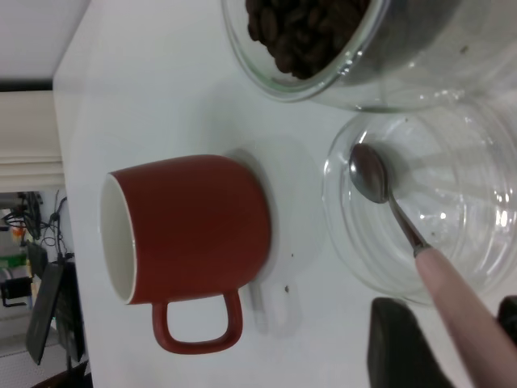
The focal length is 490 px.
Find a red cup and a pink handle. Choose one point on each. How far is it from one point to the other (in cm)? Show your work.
Red cup: pixel (186, 226), depth ≈ 27.1 cm
Pink handle: pixel (487, 351), depth ≈ 10.9 cm
Offset in the image plane ≈ 9.1 cm
Depth offset = 27.1 − 10.9 = 16.2 cm
Distance = √(offset in the image plane² + depth offset²) = √(9.1² + 16.2²) = 18.6 cm
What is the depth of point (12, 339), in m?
2.72
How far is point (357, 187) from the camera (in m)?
0.23
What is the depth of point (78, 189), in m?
0.78
